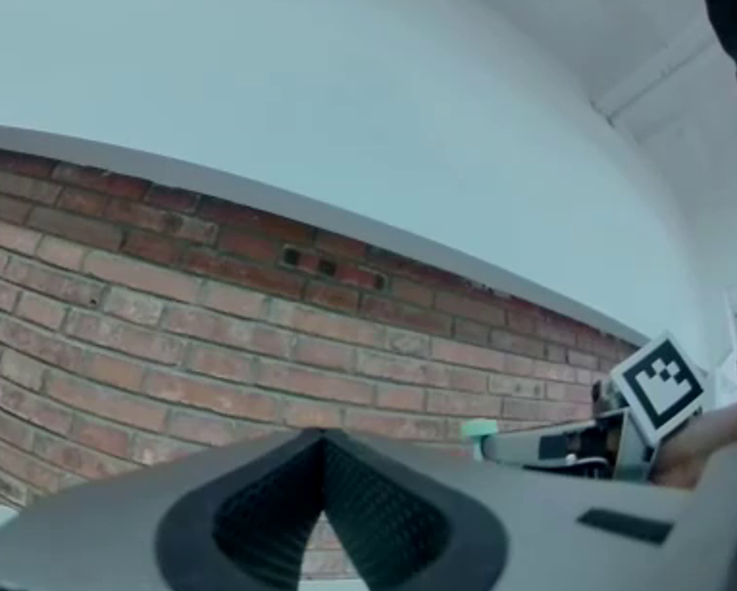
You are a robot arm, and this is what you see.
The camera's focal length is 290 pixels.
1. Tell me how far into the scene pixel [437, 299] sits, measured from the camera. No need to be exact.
About 67 cm.
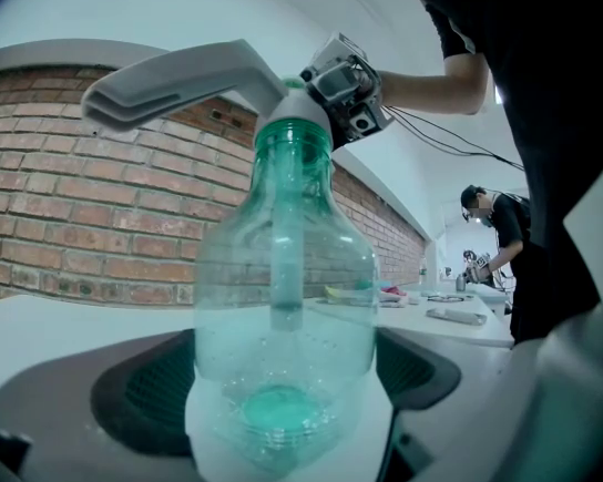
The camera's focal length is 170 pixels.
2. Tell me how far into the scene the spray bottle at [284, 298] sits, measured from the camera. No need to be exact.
About 8 cm.
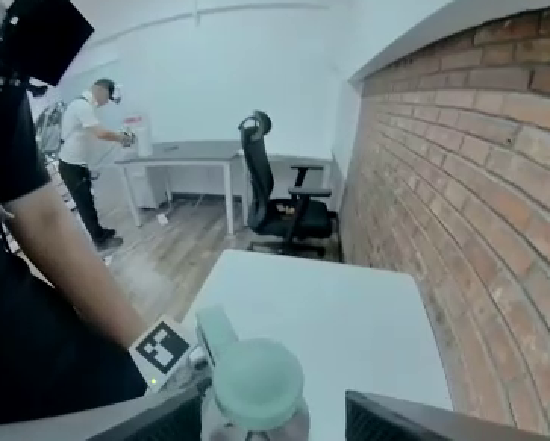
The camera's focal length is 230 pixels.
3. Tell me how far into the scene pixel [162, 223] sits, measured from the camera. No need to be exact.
About 238 cm.
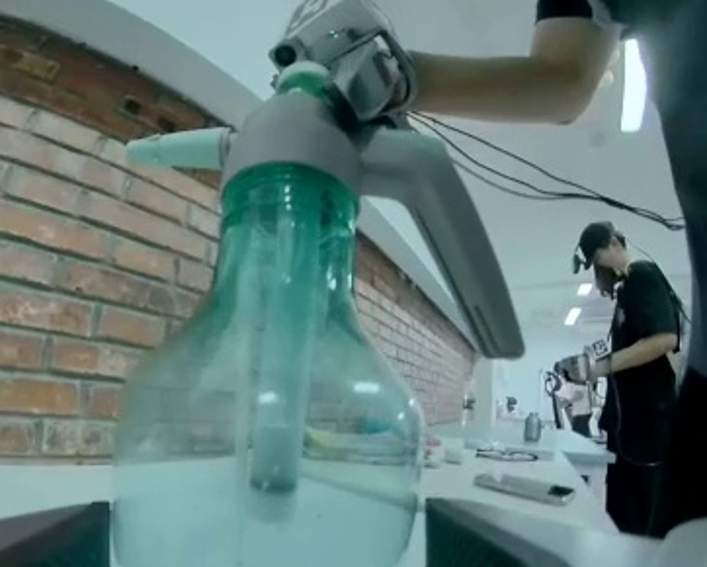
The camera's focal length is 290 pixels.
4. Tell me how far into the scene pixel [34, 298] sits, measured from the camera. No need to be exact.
About 25 cm.
